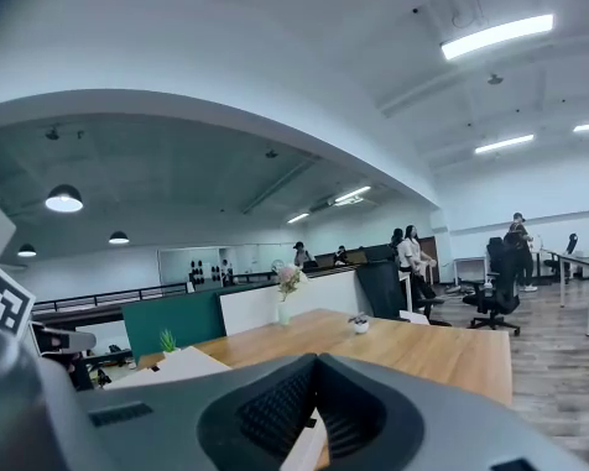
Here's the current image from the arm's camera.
Does pixel (374, 197) fall at a range of less than 2.6 m from the camera? Return a boolean.
False
Estimate the camera's range to pixel (439, 281). No need to be exact.
3.9 m.
distance from pixel (448, 302) to pixel (374, 197)? No need to be exact.
3.7 m.
Compare pixel (182, 199) with pixel (396, 297): which one is closer to the camera?
Pixel (396, 297).
what is distance of pixel (188, 205) to the camera
No need to be exact.
6.0 m.
Tell me which of pixel (451, 153) and pixel (448, 302) is more distant from the lens.
Pixel (451, 153).
